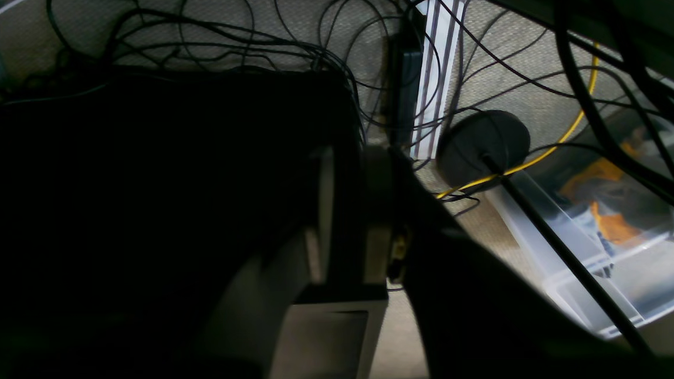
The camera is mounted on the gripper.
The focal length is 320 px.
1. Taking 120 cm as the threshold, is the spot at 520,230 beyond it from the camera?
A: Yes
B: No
B
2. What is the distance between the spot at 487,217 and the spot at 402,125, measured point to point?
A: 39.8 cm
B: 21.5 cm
A
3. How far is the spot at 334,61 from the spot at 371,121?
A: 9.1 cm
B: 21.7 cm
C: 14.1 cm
C
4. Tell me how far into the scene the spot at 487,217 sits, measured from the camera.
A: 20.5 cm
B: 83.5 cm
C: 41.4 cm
B
